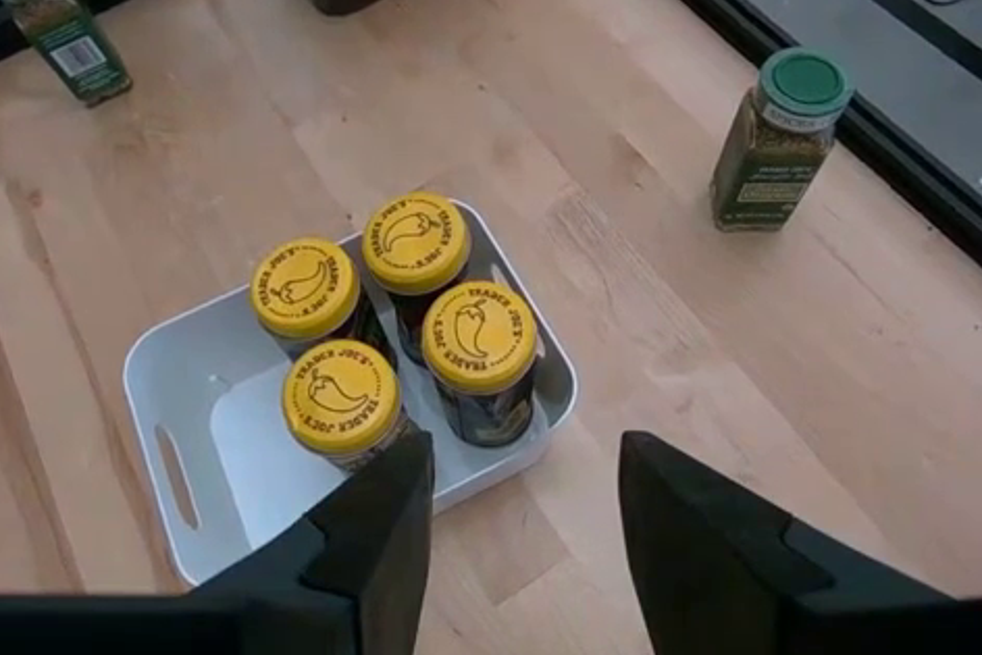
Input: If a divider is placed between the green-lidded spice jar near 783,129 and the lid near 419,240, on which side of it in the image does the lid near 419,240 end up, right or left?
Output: left
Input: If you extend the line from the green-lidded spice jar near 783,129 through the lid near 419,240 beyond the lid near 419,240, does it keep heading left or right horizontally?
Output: left
